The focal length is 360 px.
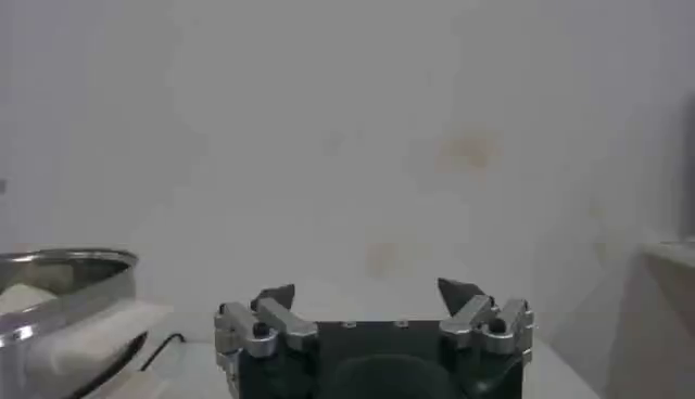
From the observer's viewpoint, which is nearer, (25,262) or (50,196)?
(25,262)

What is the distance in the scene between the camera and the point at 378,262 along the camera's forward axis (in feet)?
2.019

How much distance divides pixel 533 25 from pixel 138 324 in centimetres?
65.9

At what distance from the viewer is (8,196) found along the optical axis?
24.36 inches

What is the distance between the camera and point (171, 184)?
0.608 m

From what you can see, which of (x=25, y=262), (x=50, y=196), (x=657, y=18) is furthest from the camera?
(x=50, y=196)

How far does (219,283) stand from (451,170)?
0.447 metres

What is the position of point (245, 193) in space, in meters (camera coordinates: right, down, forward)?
(-0.178, -0.019, 0.606)

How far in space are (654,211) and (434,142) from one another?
395 mm

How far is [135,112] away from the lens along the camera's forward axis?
594 millimetres

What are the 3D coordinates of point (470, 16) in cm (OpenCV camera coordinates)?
(19.2, -29.9, 56.0)

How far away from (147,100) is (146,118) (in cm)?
3.1

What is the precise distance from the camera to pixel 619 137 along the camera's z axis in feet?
1.907

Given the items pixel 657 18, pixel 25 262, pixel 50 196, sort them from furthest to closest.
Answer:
pixel 50 196, pixel 657 18, pixel 25 262

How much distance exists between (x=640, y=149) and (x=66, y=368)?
30.73 inches

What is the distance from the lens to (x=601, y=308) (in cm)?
61.6

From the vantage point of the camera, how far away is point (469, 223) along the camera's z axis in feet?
1.981

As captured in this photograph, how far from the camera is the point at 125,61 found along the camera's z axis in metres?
0.584

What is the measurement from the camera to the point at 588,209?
59.7 centimetres

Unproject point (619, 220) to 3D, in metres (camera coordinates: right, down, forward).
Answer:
(0.460, 0.027, 0.598)

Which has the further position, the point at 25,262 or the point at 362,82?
the point at 362,82

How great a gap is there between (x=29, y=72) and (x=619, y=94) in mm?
984

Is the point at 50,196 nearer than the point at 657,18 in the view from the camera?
No
